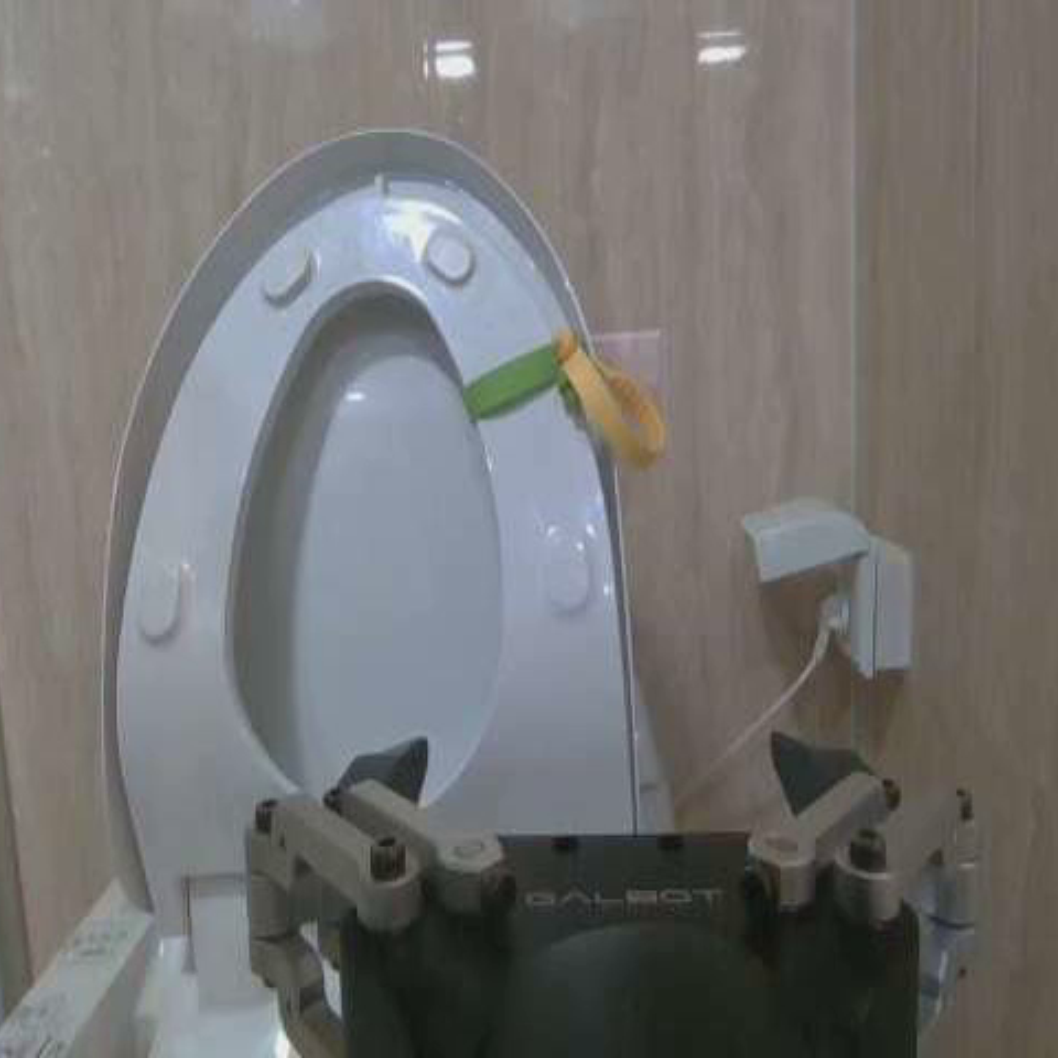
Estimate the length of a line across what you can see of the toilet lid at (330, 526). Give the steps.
True size ≈ 38.3 cm
Opposite edges: (111, 546), (614, 502)
Size in the image = √((614 − 111)² + (546 − 502)²) = 505 px
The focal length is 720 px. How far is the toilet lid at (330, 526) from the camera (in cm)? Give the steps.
Distance from the camera = focal length × true size / size in the image = 720 × 38.3 / 505 = 54.6 cm
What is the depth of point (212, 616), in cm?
52.1
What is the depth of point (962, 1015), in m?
0.64
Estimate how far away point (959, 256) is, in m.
0.61
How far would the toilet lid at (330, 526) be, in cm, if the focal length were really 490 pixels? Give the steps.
Distance from the camera = focal length × true size / size in the image = 490 × 38.3 / 505 = 37.2 cm
